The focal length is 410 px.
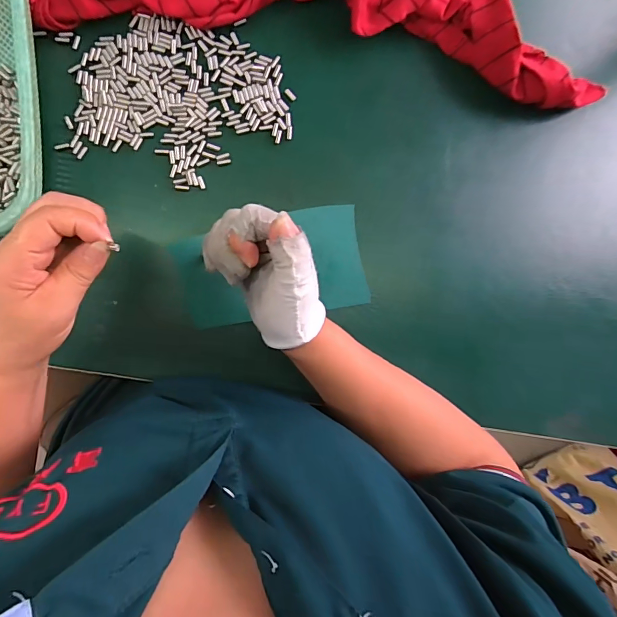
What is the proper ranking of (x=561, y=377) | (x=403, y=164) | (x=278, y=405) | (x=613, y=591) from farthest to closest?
(x=613, y=591) → (x=561, y=377) → (x=403, y=164) → (x=278, y=405)

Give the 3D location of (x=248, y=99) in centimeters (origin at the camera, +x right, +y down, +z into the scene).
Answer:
(-6.2, -20.9, 39.2)

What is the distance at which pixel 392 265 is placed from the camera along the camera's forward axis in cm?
43.3

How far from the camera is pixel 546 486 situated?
1.185 m

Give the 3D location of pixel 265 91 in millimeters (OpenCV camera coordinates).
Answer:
(-44, -216, 394)

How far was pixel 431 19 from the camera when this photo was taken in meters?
0.404

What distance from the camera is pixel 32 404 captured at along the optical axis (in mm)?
299

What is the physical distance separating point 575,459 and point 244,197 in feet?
4.043

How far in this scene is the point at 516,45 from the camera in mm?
394

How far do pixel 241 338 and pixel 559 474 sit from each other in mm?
1138

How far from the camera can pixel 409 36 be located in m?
0.415

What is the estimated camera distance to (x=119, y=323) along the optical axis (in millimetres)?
381

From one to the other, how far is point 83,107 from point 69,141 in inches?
1.42

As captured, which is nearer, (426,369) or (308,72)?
(308,72)

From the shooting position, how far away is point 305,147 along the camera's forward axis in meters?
0.403

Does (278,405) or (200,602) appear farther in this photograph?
(278,405)

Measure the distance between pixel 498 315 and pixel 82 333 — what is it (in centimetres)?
42.5

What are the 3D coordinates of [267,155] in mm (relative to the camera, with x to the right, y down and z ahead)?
(-43, -154, 400)

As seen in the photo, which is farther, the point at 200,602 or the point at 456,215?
the point at 456,215

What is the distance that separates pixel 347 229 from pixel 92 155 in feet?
0.857

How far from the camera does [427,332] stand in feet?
1.468

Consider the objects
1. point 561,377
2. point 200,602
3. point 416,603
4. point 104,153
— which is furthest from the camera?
point 561,377

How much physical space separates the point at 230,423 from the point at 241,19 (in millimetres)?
373
